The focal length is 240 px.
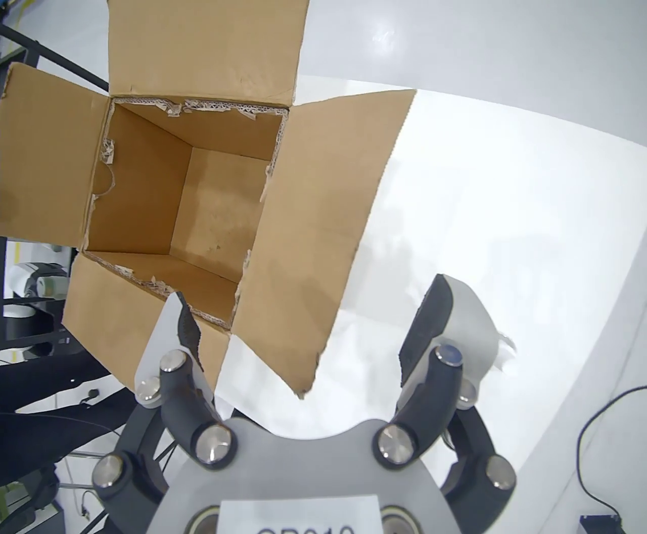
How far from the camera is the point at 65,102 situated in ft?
0.990

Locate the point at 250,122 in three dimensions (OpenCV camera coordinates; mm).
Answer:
(-76, -165, 274)

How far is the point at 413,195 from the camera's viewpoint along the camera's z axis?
34.2cm

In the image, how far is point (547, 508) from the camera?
0.291 m

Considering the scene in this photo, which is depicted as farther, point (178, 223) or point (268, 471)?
point (178, 223)

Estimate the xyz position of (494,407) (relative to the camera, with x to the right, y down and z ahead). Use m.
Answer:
(0.234, 0.185, 0.310)

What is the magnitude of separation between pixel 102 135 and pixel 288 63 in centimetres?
31.6

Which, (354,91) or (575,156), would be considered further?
(354,91)

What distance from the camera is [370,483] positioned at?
53 millimetres

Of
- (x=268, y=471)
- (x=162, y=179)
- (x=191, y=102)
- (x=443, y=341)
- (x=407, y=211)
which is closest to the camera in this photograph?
(x=268, y=471)

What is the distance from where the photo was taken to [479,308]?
84mm

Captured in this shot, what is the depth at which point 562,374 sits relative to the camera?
0.283m

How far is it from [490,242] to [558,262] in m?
0.080

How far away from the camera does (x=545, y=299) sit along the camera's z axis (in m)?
0.289

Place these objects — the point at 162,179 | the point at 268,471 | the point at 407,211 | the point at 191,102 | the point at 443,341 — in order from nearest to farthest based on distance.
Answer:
the point at 268,471 < the point at 443,341 < the point at 191,102 < the point at 407,211 < the point at 162,179

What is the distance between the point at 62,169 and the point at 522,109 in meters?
0.634

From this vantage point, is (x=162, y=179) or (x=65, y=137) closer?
(x=65, y=137)

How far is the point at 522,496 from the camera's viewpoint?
30.2cm

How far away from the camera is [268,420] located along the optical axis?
430 mm

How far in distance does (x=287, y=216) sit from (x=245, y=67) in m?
0.159

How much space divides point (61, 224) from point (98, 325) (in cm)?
16.4

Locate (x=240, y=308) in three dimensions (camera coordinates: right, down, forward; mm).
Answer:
(-78, 44, 251)

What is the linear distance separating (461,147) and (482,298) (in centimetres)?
20.5
